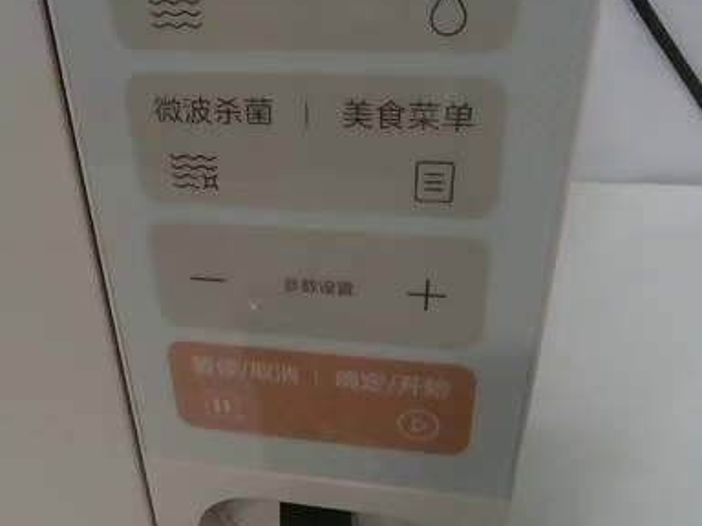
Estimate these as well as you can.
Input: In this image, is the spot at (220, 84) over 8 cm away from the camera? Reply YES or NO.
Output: YES.
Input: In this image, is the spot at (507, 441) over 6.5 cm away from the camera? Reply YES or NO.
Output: YES.
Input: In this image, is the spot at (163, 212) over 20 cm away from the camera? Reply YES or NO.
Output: NO.
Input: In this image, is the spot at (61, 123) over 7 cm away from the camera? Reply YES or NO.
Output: YES.
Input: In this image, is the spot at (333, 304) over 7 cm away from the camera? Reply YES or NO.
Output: YES.
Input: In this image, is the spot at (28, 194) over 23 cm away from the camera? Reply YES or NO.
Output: NO.
